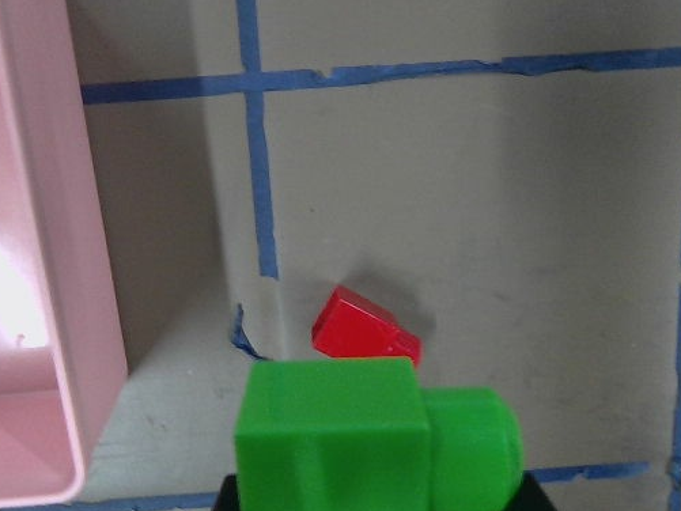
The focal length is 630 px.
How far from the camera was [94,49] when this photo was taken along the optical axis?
328 millimetres

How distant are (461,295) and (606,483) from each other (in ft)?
0.504

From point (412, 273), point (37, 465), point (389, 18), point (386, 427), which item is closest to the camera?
point (386, 427)

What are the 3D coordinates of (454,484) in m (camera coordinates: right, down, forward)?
(0.024, 0.047, 0.129)

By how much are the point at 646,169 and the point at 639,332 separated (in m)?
0.094

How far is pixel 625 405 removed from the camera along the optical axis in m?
0.379

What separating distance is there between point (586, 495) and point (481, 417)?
306 millimetres

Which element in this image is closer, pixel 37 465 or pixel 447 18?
pixel 37 465

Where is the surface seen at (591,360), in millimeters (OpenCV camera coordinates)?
(148, 62, 372)

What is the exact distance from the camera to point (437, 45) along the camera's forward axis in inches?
13.21

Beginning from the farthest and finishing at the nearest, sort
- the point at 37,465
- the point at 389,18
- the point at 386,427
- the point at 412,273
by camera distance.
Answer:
the point at 412,273
the point at 389,18
the point at 37,465
the point at 386,427

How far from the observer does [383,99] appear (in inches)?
13.36

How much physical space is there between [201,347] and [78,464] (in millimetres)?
111

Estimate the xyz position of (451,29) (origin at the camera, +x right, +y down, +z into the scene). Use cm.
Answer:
(5.8, -11.8, 33.4)

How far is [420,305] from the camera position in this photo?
36.1 cm

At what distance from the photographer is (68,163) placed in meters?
0.294

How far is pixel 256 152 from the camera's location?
341mm

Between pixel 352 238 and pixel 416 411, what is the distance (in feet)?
0.752

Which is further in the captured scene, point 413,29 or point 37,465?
point 413,29

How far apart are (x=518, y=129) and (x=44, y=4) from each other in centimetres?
24.1

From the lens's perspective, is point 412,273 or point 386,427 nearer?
point 386,427

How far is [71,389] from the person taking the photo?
0.256 m

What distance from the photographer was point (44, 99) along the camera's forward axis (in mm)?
269
